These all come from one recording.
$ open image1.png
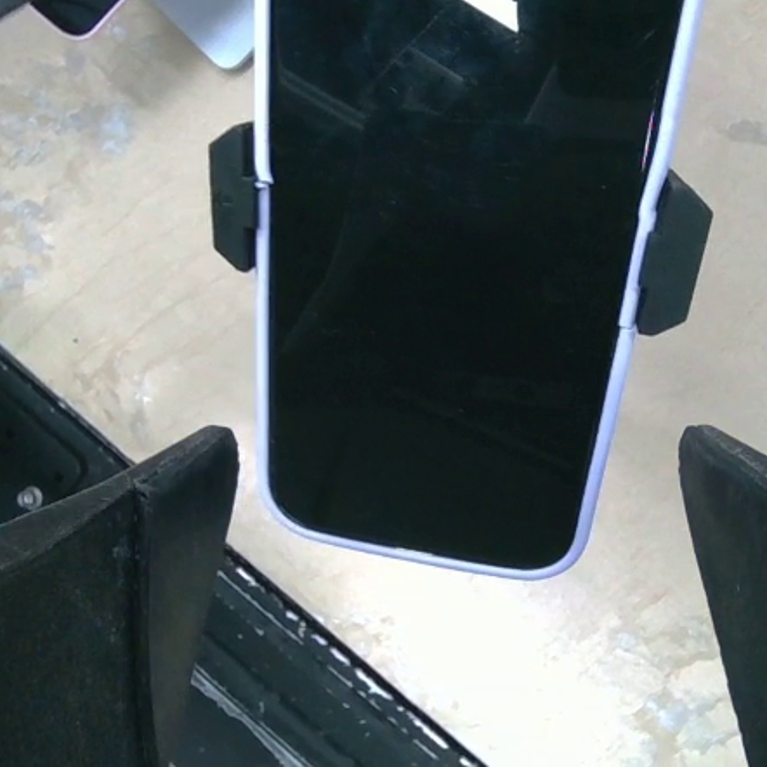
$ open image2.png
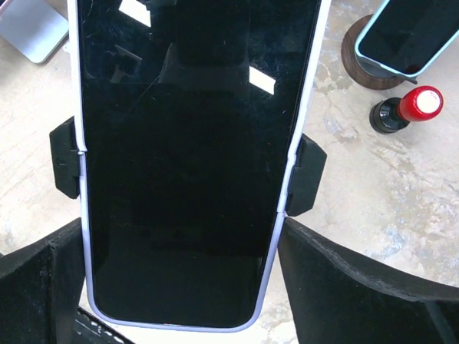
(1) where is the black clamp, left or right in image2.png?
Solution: Left.
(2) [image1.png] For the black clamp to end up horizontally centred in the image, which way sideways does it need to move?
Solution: Left.
